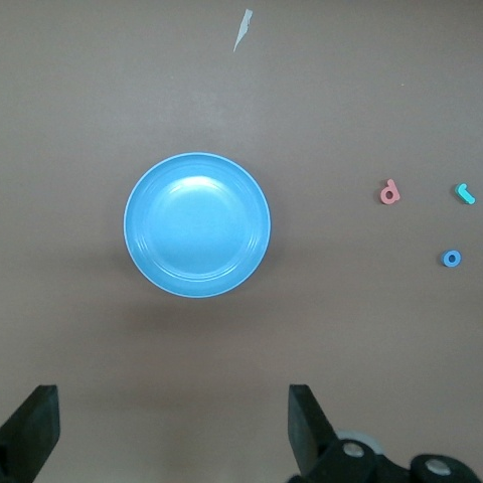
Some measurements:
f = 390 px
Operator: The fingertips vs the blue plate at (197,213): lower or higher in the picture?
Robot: The fingertips are lower in the picture.
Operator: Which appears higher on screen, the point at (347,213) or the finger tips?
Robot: In the image, the point at (347,213) appears higher than the finger tips.
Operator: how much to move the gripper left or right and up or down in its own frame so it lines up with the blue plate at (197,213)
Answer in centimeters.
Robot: The gripper should go 0.7 cm right and 7.3 cm up.
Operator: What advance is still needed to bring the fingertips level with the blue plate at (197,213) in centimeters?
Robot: 38.8 cm or so.
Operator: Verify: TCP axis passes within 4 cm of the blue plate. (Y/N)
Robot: N
